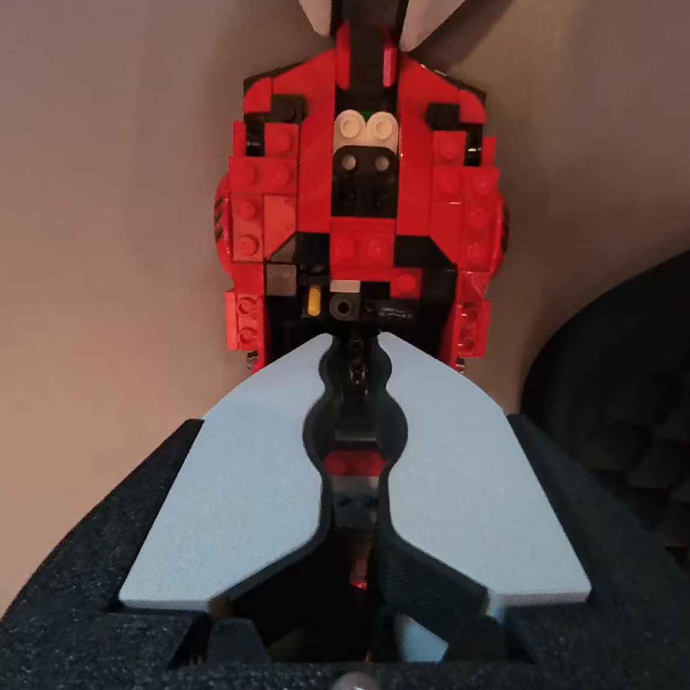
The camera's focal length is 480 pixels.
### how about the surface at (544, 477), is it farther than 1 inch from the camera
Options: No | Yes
Yes

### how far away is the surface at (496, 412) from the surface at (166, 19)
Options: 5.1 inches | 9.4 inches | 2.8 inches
5.1 inches

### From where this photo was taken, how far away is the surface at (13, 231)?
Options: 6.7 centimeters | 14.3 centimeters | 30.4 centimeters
14.3 centimeters

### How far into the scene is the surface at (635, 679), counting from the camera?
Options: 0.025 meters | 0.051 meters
0.051 meters

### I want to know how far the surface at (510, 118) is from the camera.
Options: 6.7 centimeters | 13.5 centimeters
13.5 centimeters

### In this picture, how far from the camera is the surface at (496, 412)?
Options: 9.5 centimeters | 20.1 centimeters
9.5 centimeters

